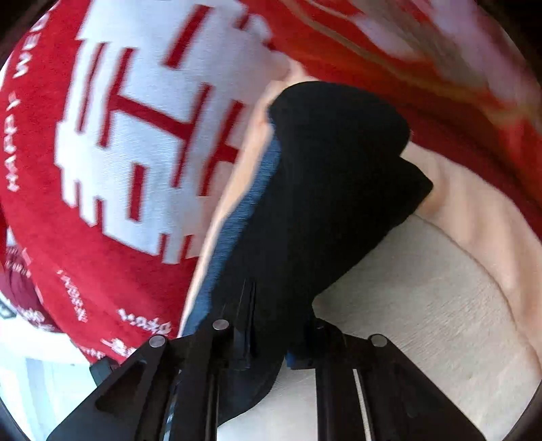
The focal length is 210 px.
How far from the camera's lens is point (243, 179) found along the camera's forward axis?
242 millimetres

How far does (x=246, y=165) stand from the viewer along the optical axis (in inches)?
9.37

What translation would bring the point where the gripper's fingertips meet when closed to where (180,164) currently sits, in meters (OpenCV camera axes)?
(-0.099, -0.113, 0.089)

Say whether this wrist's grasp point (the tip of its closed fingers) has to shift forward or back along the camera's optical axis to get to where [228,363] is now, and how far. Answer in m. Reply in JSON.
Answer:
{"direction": "back", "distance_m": 0.061}

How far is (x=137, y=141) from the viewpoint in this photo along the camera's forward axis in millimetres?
183

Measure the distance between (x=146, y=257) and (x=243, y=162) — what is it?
20.9 cm

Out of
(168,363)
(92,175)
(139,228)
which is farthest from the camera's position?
(139,228)

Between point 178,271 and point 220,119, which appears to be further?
point 178,271

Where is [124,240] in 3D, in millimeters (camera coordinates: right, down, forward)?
(-207, 15, 255)

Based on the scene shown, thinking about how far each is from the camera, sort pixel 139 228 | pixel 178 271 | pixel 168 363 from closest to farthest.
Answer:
pixel 168 363 → pixel 139 228 → pixel 178 271

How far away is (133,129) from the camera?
0.565 feet

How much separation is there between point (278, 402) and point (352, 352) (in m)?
0.149

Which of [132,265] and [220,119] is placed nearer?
[220,119]

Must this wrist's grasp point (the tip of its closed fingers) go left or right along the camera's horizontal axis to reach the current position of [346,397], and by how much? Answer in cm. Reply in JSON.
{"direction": "right", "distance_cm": 2.2}

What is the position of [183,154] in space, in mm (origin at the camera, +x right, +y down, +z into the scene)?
(-94, -85, 213)

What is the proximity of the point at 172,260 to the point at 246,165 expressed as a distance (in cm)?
19.1

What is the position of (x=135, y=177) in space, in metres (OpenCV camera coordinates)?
(-0.153, -0.062, 0.206)

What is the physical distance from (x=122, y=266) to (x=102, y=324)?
0.407 meters

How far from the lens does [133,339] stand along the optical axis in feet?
1.659

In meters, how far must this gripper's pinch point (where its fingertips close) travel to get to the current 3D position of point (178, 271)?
0.259

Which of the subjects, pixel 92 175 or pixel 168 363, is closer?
pixel 168 363

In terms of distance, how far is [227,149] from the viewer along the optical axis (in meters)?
0.231

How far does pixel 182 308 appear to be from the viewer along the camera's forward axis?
16.18 inches

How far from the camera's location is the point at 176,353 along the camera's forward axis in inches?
2.61

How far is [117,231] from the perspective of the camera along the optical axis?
0.792 ft

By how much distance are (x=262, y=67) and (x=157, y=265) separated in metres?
0.321

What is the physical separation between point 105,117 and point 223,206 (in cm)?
19.3
